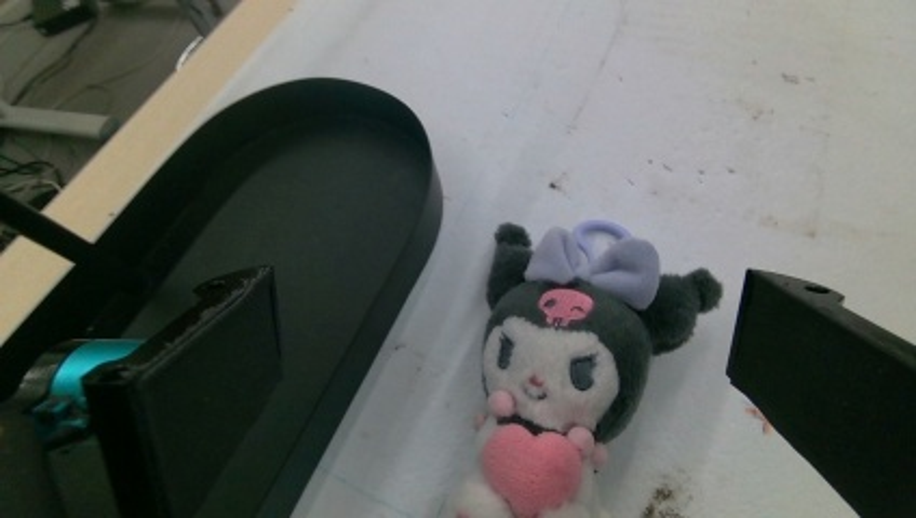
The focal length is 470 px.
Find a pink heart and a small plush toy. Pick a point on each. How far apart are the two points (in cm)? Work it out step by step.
Pink heart: at (532, 462), depth ≈ 13.8 cm
Small plush toy: at (590, 314), depth ≈ 15.8 cm
Offset in the image plane ≈ 4.8 cm
Depth offset = 15.8 - 13.8 = 2.0 cm
Straight-line distance = √(offset in the image plane² + depth offset²) = √(4.8² + 2.0²) = 5.2 cm
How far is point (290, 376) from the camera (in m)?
0.218
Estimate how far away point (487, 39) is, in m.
0.309
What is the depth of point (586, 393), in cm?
14.9
